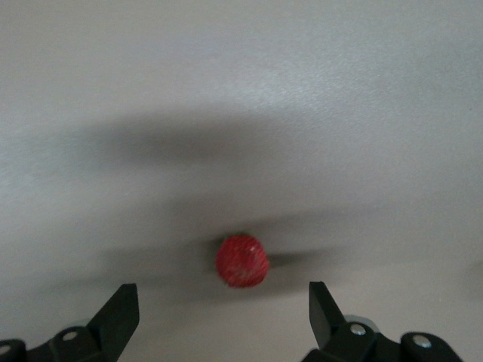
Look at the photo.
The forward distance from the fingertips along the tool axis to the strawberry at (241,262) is 0.6 centimetres.
